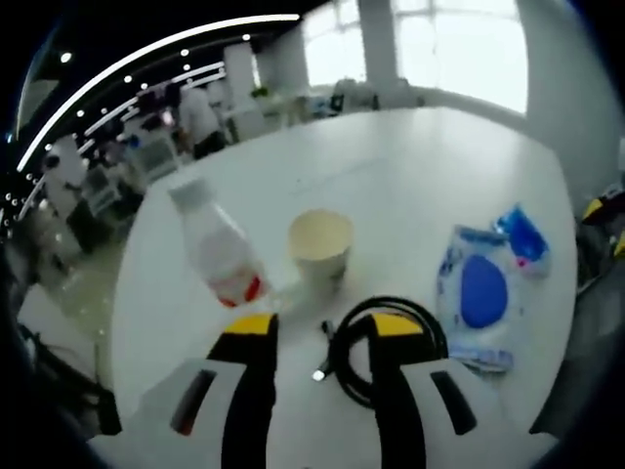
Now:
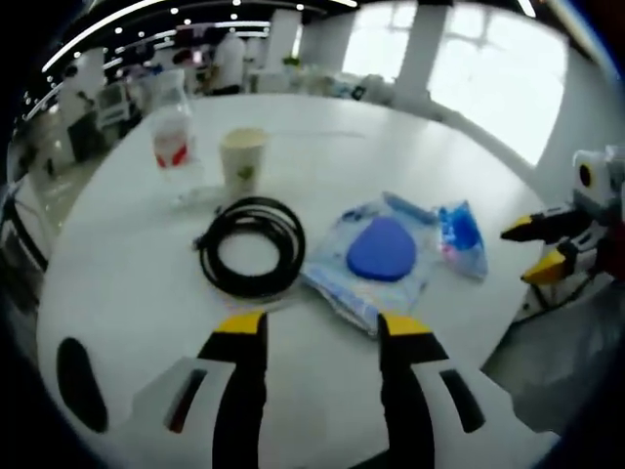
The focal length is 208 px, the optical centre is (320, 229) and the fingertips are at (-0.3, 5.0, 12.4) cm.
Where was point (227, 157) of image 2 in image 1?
[313, 269]
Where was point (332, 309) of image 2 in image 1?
[479, 370]
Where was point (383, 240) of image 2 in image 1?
[479, 281]
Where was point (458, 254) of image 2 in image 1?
[533, 265]
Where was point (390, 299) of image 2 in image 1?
[506, 336]
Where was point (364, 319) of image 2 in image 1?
[501, 363]
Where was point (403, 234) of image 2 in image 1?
[490, 266]
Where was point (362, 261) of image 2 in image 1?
[475, 312]
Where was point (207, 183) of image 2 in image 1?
[277, 286]
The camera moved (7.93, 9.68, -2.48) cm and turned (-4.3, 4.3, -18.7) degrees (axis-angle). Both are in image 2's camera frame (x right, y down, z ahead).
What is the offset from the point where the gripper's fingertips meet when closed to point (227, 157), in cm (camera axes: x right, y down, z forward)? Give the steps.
Same point in image 1: (313, 269)
Lens distortion: too large to triangulate
Depth ≈ 21.2 cm
Right of the camera ≈ -10.7 cm
Down from the camera ≈ -8.2 cm
Offset = (right, down, depth) - fingertips = (-10.7, -8.2, 21.2) - (-0.3, 5.0, 12.4) = (-10.4, -13.2, 8.8) cm
Between the fingers? no
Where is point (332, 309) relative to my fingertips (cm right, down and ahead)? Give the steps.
Same point in image 1: (479, 370)
Lens distortion: too large to triangulate
Depth ≈ 17.7 cm
Right of the camera ≈ 1.1 cm
Down from the camera ≈ 7.2 cm
Offset = (right, down, depth) - fingertips = (1.1, 7.2, 17.7) - (-0.3, 5.0, 12.4) = (1.4, 2.2, 5.3) cm
Between the fingers? no
